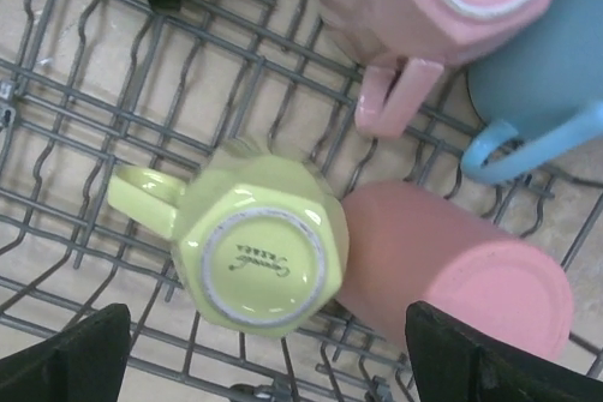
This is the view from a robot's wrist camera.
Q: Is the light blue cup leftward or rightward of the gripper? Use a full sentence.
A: The light blue cup is positioned to the gripper's right.
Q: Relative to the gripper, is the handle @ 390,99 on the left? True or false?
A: False
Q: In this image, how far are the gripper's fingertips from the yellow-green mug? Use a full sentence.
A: Measured at the fingertips, my distance to the yellow-green mug is 0.04 metres.
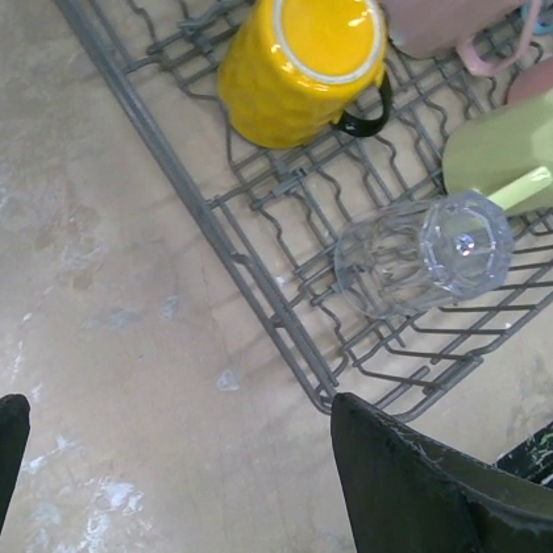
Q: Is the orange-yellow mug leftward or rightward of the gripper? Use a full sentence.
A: The orange-yellow mug is positioned to the gripper's right.
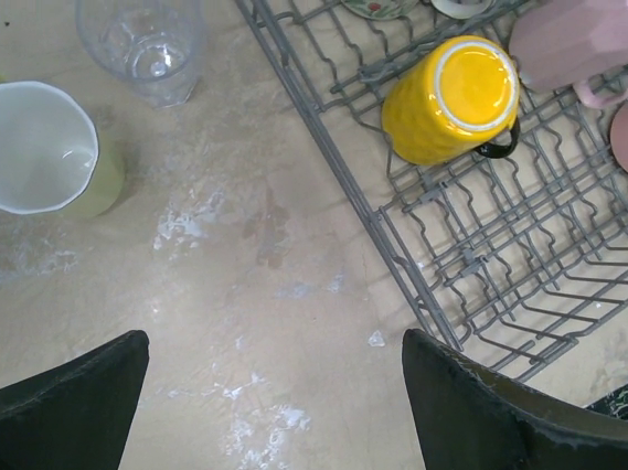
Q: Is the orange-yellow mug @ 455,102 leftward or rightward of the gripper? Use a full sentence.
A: The orange-yellow mug @ 455,102 is positioned to the gripper's right.
